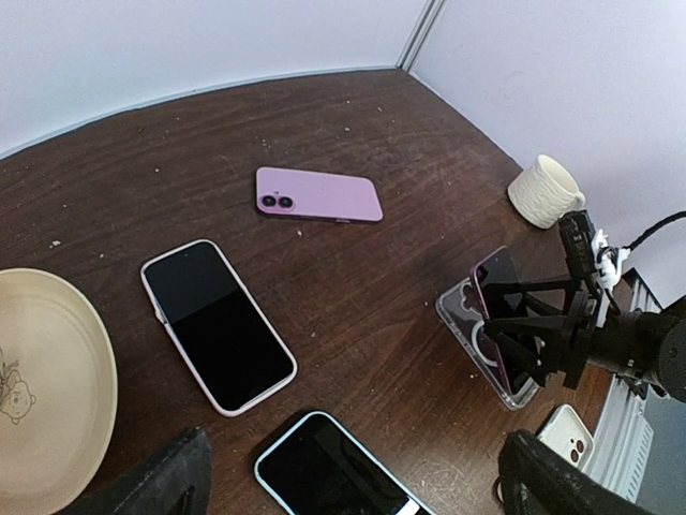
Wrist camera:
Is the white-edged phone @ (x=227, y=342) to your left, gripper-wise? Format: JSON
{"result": true}
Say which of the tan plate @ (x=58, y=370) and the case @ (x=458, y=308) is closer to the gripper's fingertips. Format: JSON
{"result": "tan plate"}
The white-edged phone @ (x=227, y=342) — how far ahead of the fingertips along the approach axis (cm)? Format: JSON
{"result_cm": 15.8}
